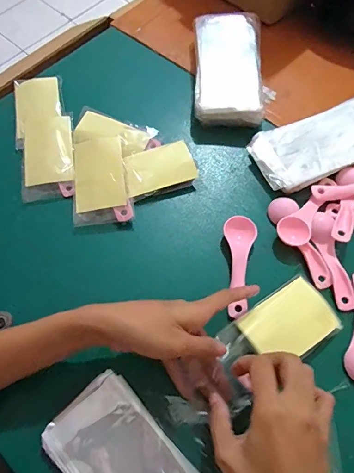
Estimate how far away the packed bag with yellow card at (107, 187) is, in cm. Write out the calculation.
Edge pixels: (103, 137), (103, 223)
True size ≈ 10.3 cm
Apparent size = 223 - 137 = 86 px
Focal length ≈ 370 px
Distance = focal length * true size / apparent size = 370 * 10.3 / 86 = 44.3 cm
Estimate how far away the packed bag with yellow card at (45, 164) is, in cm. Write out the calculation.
Edge pixels: (48, 117), (47, 199)
True size ≈ 10.3 cm
Apparent size = sqrt((48 - 47)^2 + (199 - 117)^2) = 82 px
Distance = focal length * true size / apparent size = 370 * 10.3 / 82 = 46.5 cm
